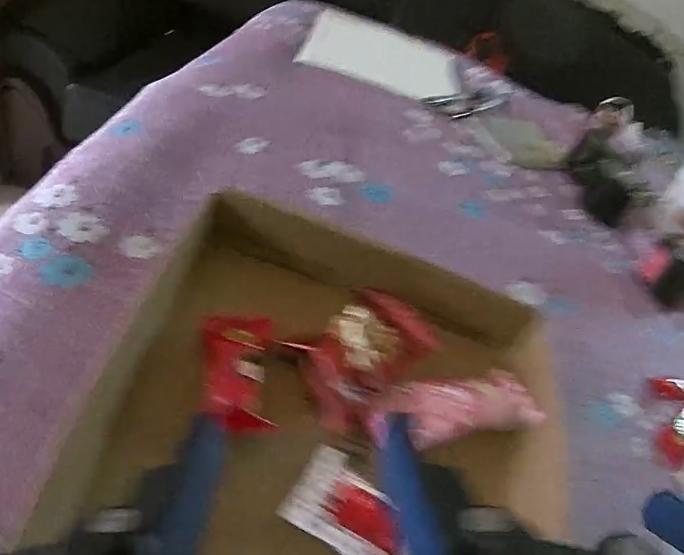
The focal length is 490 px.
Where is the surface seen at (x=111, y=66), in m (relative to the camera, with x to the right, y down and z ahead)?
(-0.562, -0.536, 1.057)

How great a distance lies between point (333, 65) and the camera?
20.02 inches

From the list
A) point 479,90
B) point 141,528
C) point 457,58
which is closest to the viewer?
point 141,528

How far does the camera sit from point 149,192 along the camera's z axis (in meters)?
0.280

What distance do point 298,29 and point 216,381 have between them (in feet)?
1.637

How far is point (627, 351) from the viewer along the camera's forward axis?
0.344m

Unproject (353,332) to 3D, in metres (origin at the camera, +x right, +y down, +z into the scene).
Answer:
(0.005, 0.026, 0.230)

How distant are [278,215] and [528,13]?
1442 millimetres

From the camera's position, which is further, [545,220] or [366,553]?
[545,220]

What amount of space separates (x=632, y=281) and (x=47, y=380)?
0.467m

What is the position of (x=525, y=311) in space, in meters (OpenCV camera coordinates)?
(0.107, 0.019, 0.274)

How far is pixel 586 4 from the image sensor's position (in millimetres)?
1379

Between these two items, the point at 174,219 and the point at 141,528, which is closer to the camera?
the point at 141,528

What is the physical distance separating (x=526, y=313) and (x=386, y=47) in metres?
0.447

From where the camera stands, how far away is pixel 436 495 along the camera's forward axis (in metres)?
0.091

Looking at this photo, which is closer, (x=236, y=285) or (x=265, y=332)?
(x=265, y=332)

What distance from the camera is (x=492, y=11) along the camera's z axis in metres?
1.301

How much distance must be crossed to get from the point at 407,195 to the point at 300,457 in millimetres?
232

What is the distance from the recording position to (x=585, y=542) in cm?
22.3

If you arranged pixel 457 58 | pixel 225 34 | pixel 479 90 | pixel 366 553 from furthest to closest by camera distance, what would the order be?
pixel 225 34 > pixel 457 58 > pixel 479 90 > pixel 366 553

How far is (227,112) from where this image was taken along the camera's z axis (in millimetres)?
367

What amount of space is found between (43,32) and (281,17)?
765mm

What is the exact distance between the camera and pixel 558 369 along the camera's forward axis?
12.02 inches
